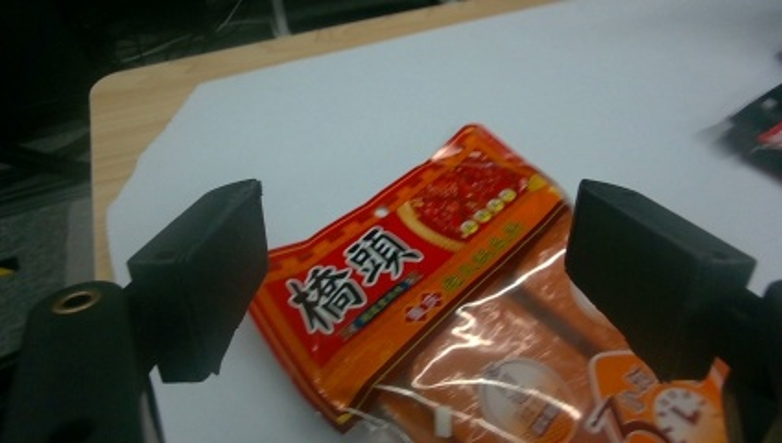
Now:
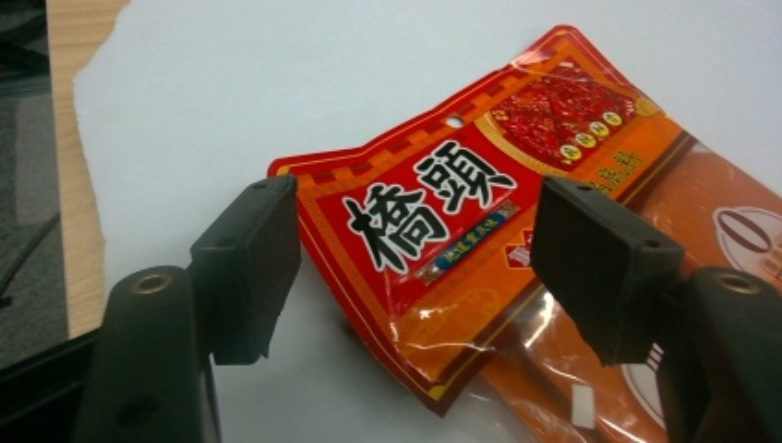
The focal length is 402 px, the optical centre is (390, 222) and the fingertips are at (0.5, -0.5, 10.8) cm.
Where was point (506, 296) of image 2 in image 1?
[398, 344]
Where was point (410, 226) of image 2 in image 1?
[337, 297]
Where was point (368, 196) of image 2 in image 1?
[309, 277]
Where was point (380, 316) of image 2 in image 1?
[308, 366]
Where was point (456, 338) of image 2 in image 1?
[359, 378]
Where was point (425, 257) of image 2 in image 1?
[346, 320]
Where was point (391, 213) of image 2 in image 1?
[324, 288]
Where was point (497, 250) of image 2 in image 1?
[399, 310]
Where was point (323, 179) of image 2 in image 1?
[273, 269]
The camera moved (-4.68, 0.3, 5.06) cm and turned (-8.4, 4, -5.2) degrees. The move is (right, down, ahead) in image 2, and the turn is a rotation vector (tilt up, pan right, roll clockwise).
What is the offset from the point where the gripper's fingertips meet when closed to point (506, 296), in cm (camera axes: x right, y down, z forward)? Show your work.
In image 1: (398, 344)
Lens distortion: small
Without the rotation = (398, 344) rotated by (8.4, -4, 5.2) degrees = (362, 281)
Parallax in x = 362 - 506 = -144 px
Pixels from centre = 362 - 390 = -28 px
Depth = (focal length × move right - pixels from centre × move ahead) / parallax = (402 × (-4.68) - (-28) × 5.06) / (-144) = (-1881.36 - (-141.68)) / (-144) = -1739.68 / (-144) = 12.1 cm
Right of the camera = (x - centre x) × depth / focal length = (506 - 390) × 12.1 / 402 = 3.5 cm
Down from the camera = (y - centre y) × depth / focal length = (296 - 222) × 12.1 / 402 = 2.2 cm
From the fingertips = (right, down, depth) - fingertips = (3.5, 2.2, 12.1) - (0.5, -0.5, 10.8) = (3.0, 2.7, 1.3) cm
Would closing now pinch that exact spot? no
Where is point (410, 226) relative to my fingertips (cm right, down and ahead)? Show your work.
In image 1: (337, 297)
Lens distortion: small
Without the rotation = (337, 297) rotated by (8.4, -4, 5.2) degrees = (305, 231)
Parallax in x = 305 - 410 = -105 px
Pixels from centre = 305 - 390 = -85 px
Depth = (focal length × move right - pixels from centre × move ahead) / parallax = (402 × (-4.68) - (-85) × 5.06) / (-105) = (-1881.36 - (-430.1)) / (-105) = -1451.26 / (-105) = 13.8 cm
Right of the camera = (x - centre x) × depth / focal length = (410 - 390) × 13.8 / 402 = 0.7 cm
Down from the camera = (y - centre y) × depth / focal length = (226 - 222) × 13.8 / 402 = 0.1 cm
From the fingertips = (right, down, depth) - fingertips = (0.7, 0.1, 13.8) - (0.5, -0.5, 10.8) = (0.2, 0.6, 3.0) cm
Would closing now pinch that exact spot? no
